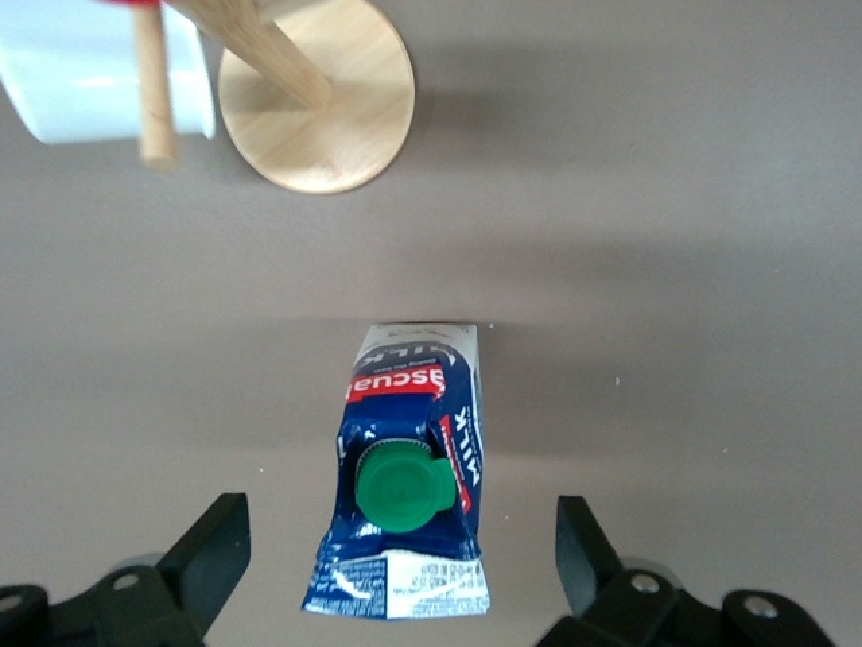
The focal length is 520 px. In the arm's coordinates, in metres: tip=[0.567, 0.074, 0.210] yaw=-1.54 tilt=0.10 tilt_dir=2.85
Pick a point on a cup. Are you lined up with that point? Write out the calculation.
Cup: at (68, 50)
Where the gripper would land: (407, 496)
Gap right in the picture ≈ -0.120 m
Gap up in the picture ≈ 0.157 m
Picture right, in the arm's axes = (cos(yaw), sin(yaw)) = (cos(-1.54), sin(-1.54)) = (0.031, -1.000)
Picture up, in the arm's axes = (-sin(yaw), cos(yaw)) = (1.000, 0.031)
Move = gap right × picture right + gap up × picture up = -0.120 × (0.031, -1.000) + 0.157 × (1.000, 0.031) = (0.153, 0.125) m
Goal = tip + move = (0.567, 0.074) + (0.153, 0.125) = (0.720, 0.199) m
Length of the move = √(0.153² + 0.125²) = 0.198 m
Lined up (within 0.02 m)? 0.198 ≥ 0.02, so no
